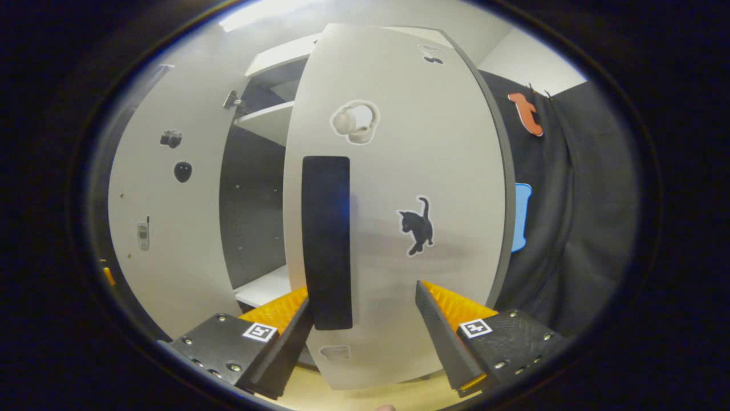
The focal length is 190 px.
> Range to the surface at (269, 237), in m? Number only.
0.489
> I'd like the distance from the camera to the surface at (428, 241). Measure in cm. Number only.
16.4
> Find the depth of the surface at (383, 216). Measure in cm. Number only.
15.9
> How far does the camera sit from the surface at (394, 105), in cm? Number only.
15.6
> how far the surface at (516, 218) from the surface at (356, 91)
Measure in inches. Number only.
28.9
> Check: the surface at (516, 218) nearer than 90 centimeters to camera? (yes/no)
Yes
